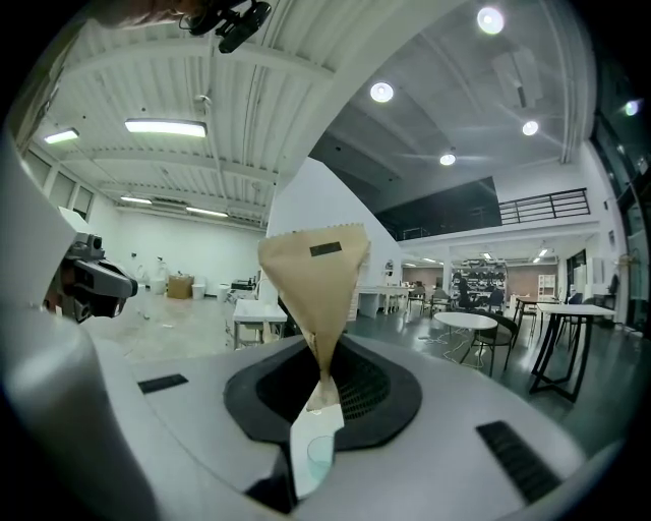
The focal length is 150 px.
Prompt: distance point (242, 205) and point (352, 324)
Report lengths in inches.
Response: Around 159.0 inches.

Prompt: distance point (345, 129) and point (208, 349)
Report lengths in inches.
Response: Around 282.7 inches.

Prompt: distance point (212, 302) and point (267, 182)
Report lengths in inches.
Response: Around 155.7 inches.

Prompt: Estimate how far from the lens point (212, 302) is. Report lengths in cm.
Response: The depth is 396.0 centimeters.

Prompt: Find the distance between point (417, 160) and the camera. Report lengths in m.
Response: Approximately 5.601 meters.

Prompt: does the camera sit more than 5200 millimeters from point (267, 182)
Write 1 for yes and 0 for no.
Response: 0

